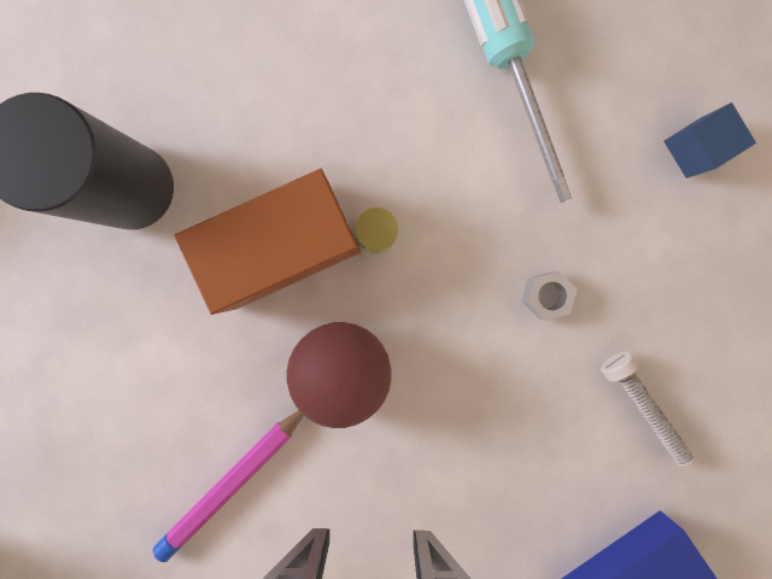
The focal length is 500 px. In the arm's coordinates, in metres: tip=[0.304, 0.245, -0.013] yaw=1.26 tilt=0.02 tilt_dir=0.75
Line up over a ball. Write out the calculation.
Ball: pixel (339, 375)
Spot straight below the gripper: (373, 439)
Gap right in the picture ≈ -0.013 m
Gap up in the picture ≈ 0.037 m
Picture right, in the arm's axes = (cos(yaw), sin(yaw)) = (cos(1.26), sin(1.26)) = (0.306, 0.952)
Picture up, in the arm's axes = (-sin(yaw), cos(yaw)) = (-0.952, 0.306)
Move = gap right × picture right + gap up × picture up = -0.013 × (0.306, 0.952) + 0.037 × (-0.952, 0.306) = (-0.039, -0.001) m
Goal = tip + move = (0.304, 0.245) + (-0.039, -0.001) = (0.265, 0.244) m
Length of the move = √((-0.039)² + (-0.001)²) = 0.039 m
Lined up before the move (within 0.02 m)? 0.039 ≥ 0.02, so no
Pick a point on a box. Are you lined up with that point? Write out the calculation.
Box: pixel (267, 243)
Spot straight below the gripper: (373, 439)
Gap right in the picture ≈ -0.041 m
Gap up in the picture ≈ 0.086 m
Picture right, in the arm's axes = (cos(yaw), sin(yaw)) = (cos(1.26), sin(1.26)) = (0.306, 0.952)
Picture up, in the arm's axes = (-sin(yaw), cos(yaw)) = (-0.952, 0.306)
Move = gap right × picture right + gap up × picture up = -0.041 × (0.306, 0.952) + 0.086 × (-0.952, 0.306) = (-0.094, -0.013) m
Goal = tip + move = (0.304, 0.245) + (-0.094, -0.013) = (0.210, 0.232) m
Length of the move = √((-0.094)² + (-0.013)²) = 0.095 m
Lined up (within 0.02 m)? 0.095 ≥ 0.02, so no
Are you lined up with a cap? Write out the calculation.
Cap: pixel (376, 229)
Spot straight below the gripper: (373, 439)
Gap right in the picture ≈ 0.000 m
Gap up in the picture ≈ 0.092 m
Picture right, in the arm's axes = (cos(yaw), sin(yaw)) = (cos(1.26), sin(1.26)) = (0.306, 0.952)
Picture up, in the arm's axes = (-sin(yaw), cos(yaw)) = (-0.952, 0.306)
Move = gap right × picture right + gap up × picture up = 0.000 × (0.306, 0.952) + 0.092 × (-0.952, 0.306) = (-0.088, 0.028) m
Goal = tip + move = (0.304, 0.245) + (-0.088, 0.028) = (0.216, 0.273) m
Length of the move = √((-0.088)² + 0.028²) = 0.092 m
Lined up (within 0.02 m)? 0.092 ≥ 0.02, so no
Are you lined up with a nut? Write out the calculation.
Nut: pixel (562, 299)
Spot straight below the gripper: (373, 439)
Gap right in the picture ≈ 0.083 m
Gap up in the picture ≈ 0.066 m
Picture right, in the arm's axes = (cos(yaw), sin(yaw)) = (cos(1.26), sin(1.26)) = (0.306, 0.952)
Picture up, in the arm's axes = (-sin(yaw), cos(yaw)) = (-0.952, 0.306)
Move = gap right × picture right + gap up × picture up = 0.083 × (0.306, 0.952) + 0.066 × (-0.952, 0.306) = (-0.037, 0.099) m
Goal = tip + move = (0.304, 0.245) + (-0.037, 0.099) = (0.267, 0.344) m
Length of the move = √((-0.037)² + 0.099²) = 0.106 m
Lined up (within 0.02 m)? 0.106 ≥ 0.02, so no
